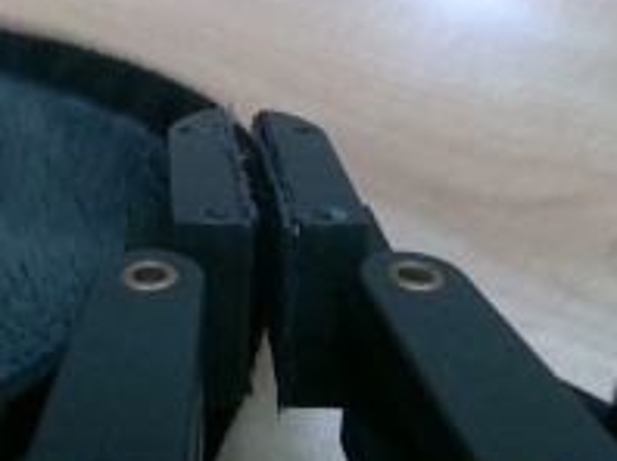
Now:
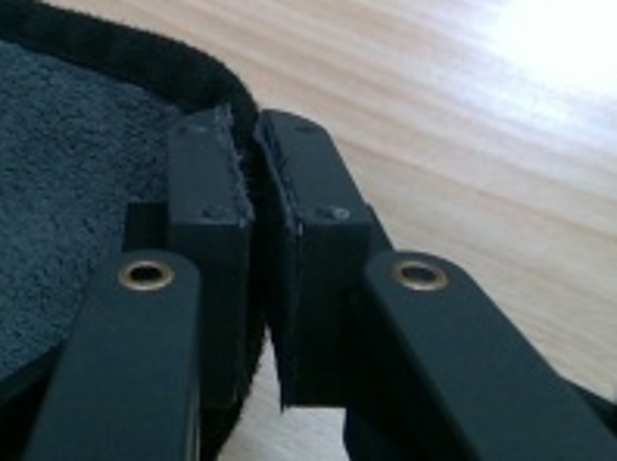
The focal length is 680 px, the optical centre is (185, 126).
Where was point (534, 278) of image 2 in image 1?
[604, 73]
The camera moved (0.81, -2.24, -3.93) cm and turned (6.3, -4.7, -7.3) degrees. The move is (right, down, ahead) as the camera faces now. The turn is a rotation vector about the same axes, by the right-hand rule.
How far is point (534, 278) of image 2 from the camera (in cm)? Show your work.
Match in image 1: (604, 73)
Lens distortion: small
Corrected for the turn = (604, 73) rotated by (-6.3, 4.7, 7.3) degrees = (685, 207)
Disparity in x = 685 - 534 = 151 px
Pixels from centre = 685 - 185 = 500 px
Depth = (focal length × move right - pixels from centre × move ahead) / disparity = (680 × 0.81 - 500 × (-3.93)) / 151 = (550.8 - (-1965)) / 151 = 2515.8 / 151 = 16.7 cm
